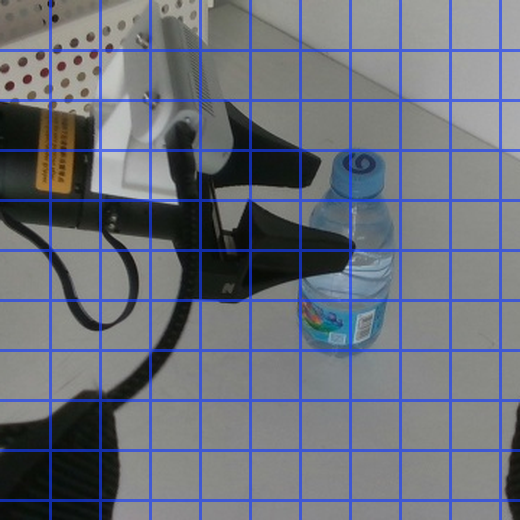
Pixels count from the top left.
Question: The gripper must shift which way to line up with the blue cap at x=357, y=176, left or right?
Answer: Right.

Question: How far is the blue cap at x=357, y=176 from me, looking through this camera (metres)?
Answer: Approximately 0.372 m.

